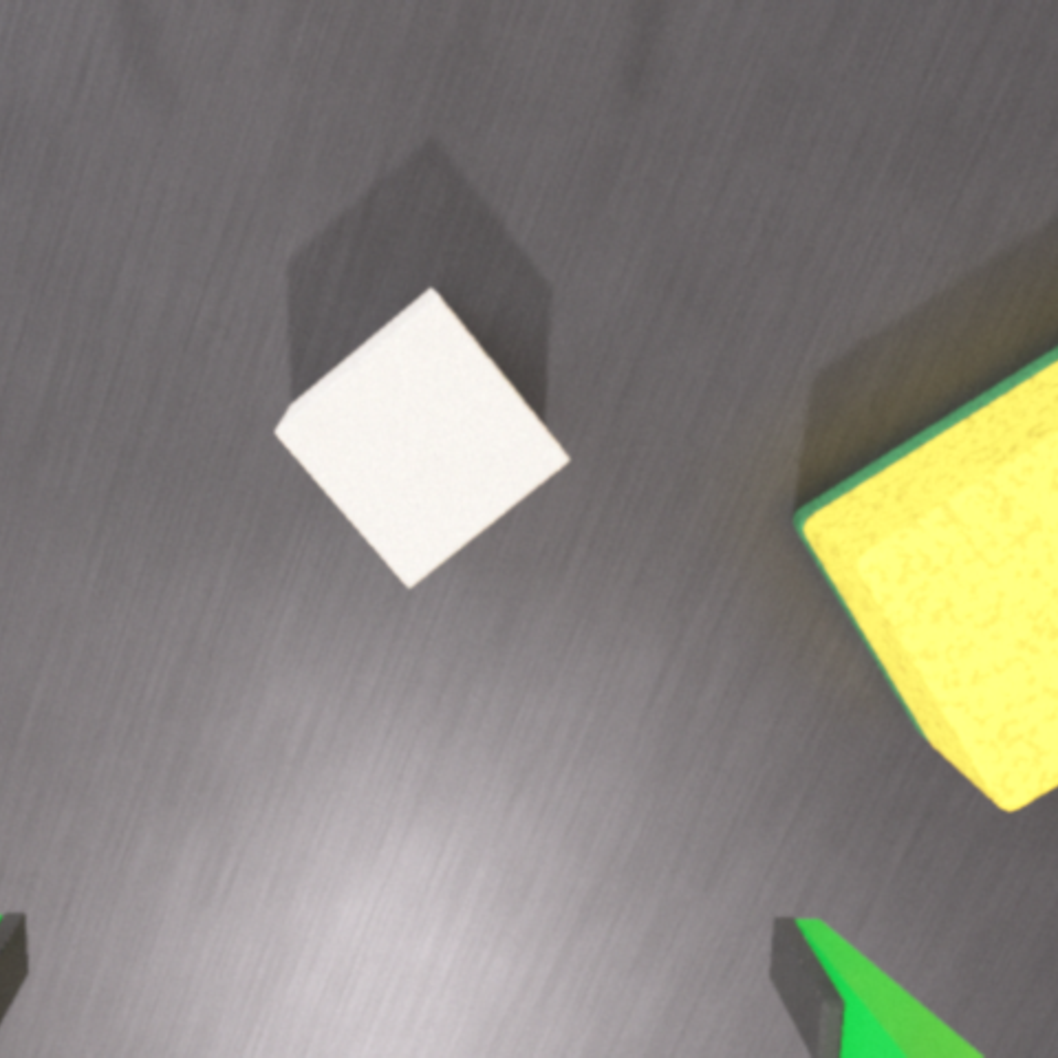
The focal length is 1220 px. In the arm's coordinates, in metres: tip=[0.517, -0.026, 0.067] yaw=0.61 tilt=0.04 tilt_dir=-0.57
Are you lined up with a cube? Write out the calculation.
Cube: at (419, 439)
Spot straight below the gripper: (395, 605)
Gap right in the picture ≈ 0.004 m
Gap up in the picture ≈ 0.040 m
Picture right, in the arm's axes = (cos(yaw), sin(yaw)) = (cos(0.61), sin(0.61)) = (0.820, 0.573)
Picture up, in the arm's axes = (-sin(yaw), cos(yaw)) = (-0.573, 0.820)
Move = gap right · picture right + gap up · picture up = 0.004 · (0.820, 0.573) + 0.040 · (-0.573, 0.820) = (-0.020, 0.035) m
Goal = tip + move = (0.517, -0.026) + (-0.020, 0.035) = (0.497, 0.009) m
Length of the move = √((-0.020)² + 0.035²) = 0.040 m
Lined up (within 0.02 m)? 0.040 ≥ 0.02, so no
